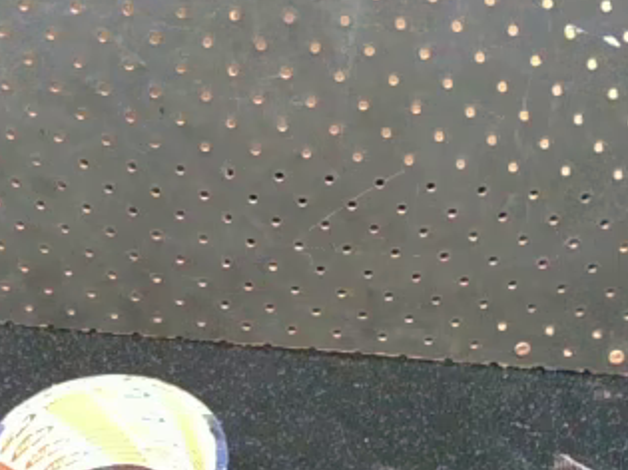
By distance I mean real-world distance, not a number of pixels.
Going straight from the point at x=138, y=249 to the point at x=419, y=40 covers 7 in.
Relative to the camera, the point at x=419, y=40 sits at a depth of 12 in.
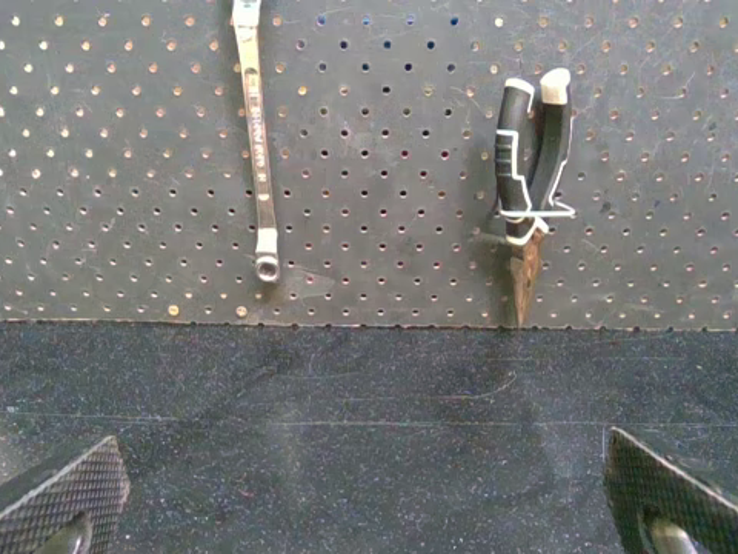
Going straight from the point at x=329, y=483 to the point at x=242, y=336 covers 6 in.
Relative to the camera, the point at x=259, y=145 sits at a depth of 12 in.
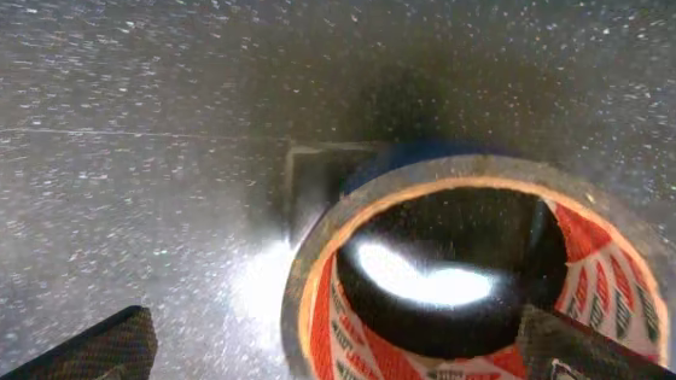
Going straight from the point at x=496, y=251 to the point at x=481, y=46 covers 3 in.
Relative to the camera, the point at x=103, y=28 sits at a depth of 6 in.
